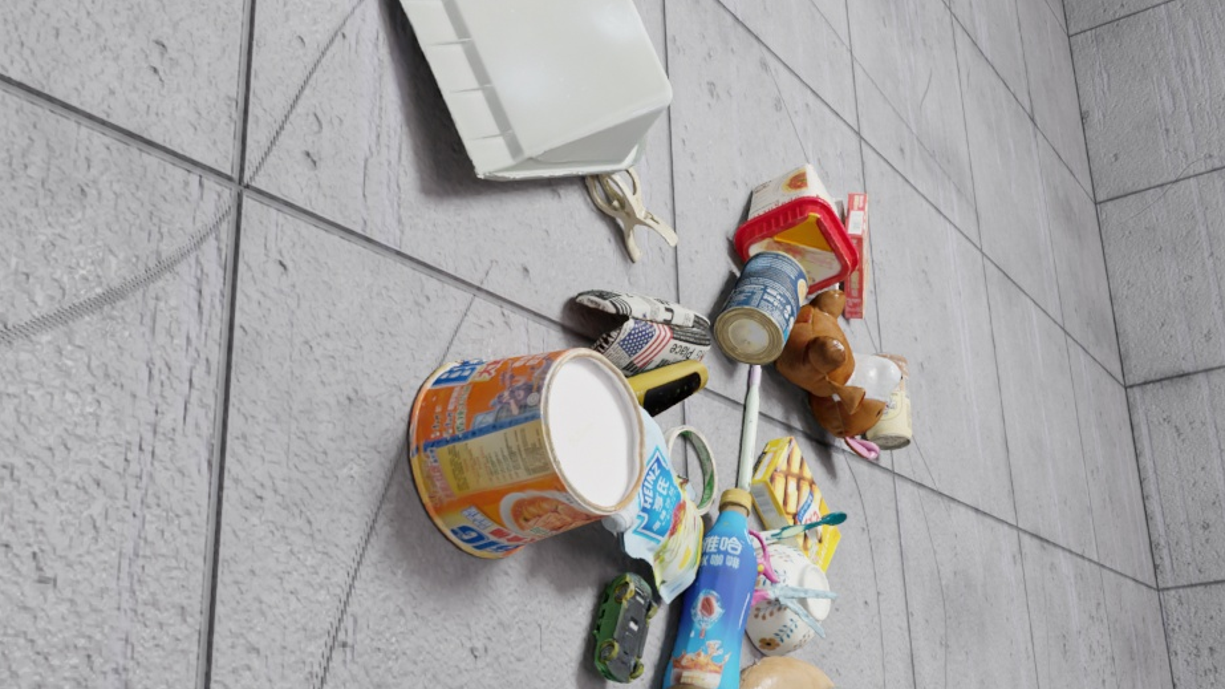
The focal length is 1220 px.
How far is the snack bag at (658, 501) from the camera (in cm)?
100.7
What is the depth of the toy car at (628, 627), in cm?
98.5
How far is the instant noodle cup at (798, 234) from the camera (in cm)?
136.6
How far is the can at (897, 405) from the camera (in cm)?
155.0
